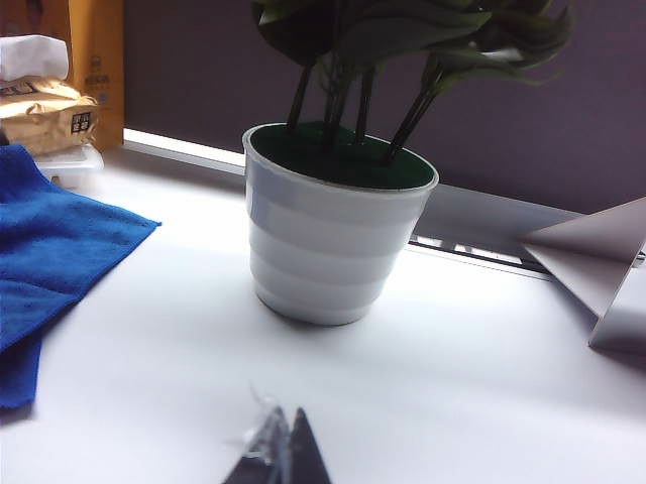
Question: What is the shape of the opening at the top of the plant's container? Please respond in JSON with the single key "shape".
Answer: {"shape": "round"}

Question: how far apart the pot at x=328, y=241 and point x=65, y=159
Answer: Around 14.0in.

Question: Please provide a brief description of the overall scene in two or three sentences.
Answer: A plant with dark green leaves stands in a white, ridged pot on a white surface. A blue cloth lies to the left, with some packages and an orange box behind it, and a pale angular object stands at the right edge. The tip of a dark gripper is visible at the bottom, and a dark panel forms the background.

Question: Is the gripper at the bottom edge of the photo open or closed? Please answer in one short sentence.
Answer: The gripper appears to be closed.

